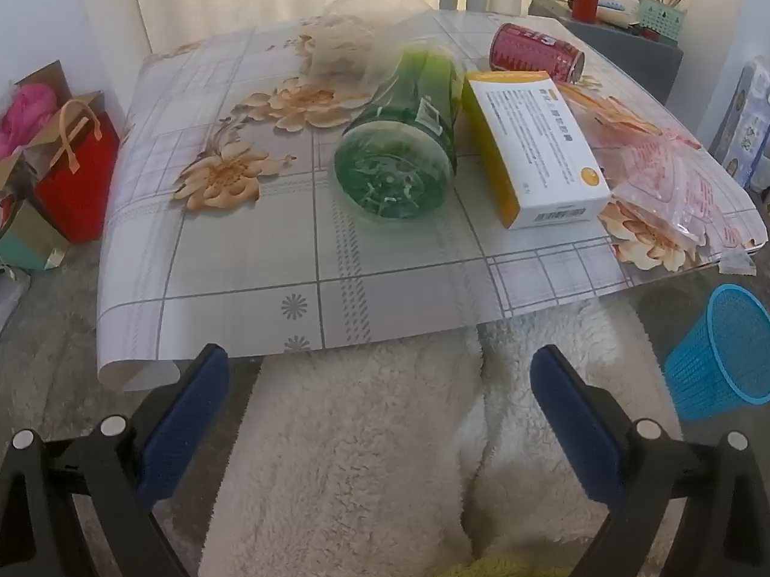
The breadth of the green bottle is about 54 mm.
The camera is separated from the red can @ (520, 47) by 311 mm.
